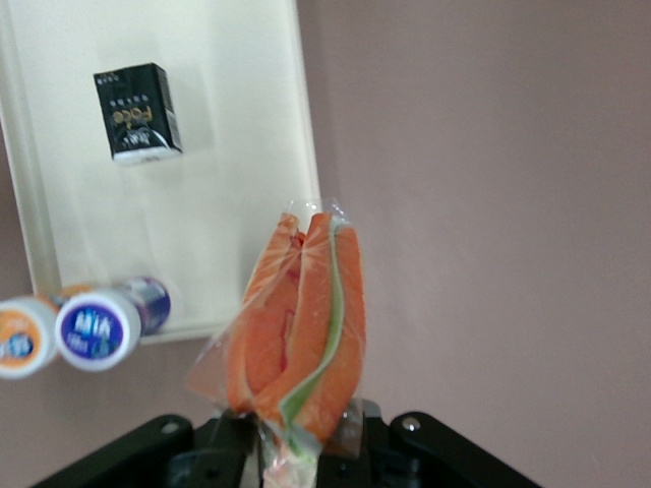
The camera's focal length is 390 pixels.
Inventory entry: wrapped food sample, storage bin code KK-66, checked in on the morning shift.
Prompt: In terms of distance from the camera, does the spot at x=44, y=68 exceed the sandwich at x=300, y=325? Yes or no?
Response: yes

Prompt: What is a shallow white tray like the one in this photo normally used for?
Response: Holding or carrying items

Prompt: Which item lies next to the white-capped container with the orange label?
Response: A white-capped container with a purple-blue label lies next to it.

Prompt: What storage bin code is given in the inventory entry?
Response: KK-66

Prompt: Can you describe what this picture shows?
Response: A black gripper holds a clear-wrapped orange and green item that looks like a sandwich, near a white tray with a small black box and two white-capped containers by its edge.

